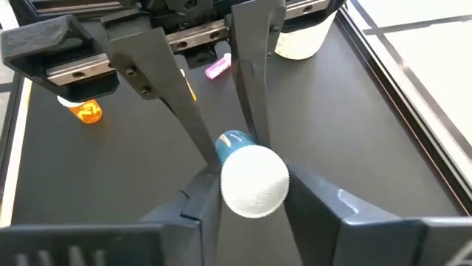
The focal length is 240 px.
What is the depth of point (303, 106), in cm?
48.0
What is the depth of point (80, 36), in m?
0.123
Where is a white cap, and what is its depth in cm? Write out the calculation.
Position in the image: (254, 181)
Endpoints: (254, 145), (254, 217)
Apparent size = 217 - 145 = 72 px
True size: about 2.7 cm
Depth = focal length * true size / apparent size = 240 * 2.7 / 72 = 9.0 cm
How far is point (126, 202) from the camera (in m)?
0.375
